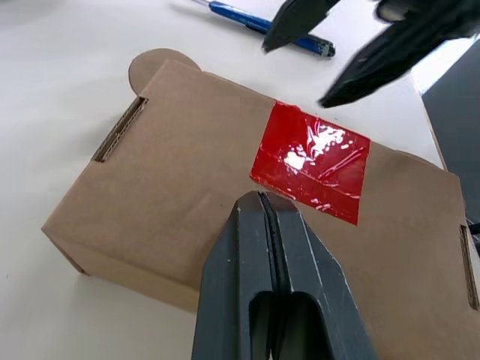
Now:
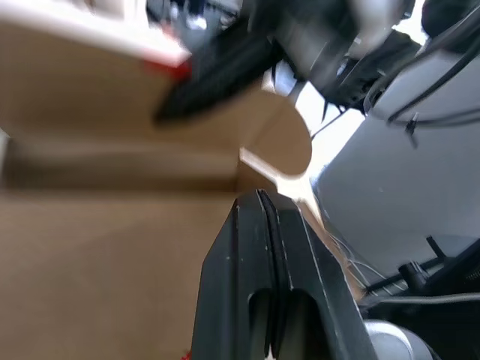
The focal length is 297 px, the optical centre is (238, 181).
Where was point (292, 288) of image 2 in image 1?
on the gripper
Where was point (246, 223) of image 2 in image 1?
on the gripper
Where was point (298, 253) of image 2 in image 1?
on the gripper
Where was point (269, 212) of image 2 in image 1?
on the gripper
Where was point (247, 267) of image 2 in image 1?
on the gripper
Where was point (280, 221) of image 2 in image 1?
on the gripper
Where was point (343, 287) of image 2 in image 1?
on the gripper
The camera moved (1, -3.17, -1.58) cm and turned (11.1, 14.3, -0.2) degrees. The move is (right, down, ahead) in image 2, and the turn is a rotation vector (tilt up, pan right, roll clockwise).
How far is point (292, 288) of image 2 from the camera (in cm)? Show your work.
In image 1: it moves with the camera, so can't triangulate
Depth by eye: about 5.7 cm
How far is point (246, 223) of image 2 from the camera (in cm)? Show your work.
In image 1: it moves with the camera, so can't triangulate
Depth by eye: about 7.0 cm
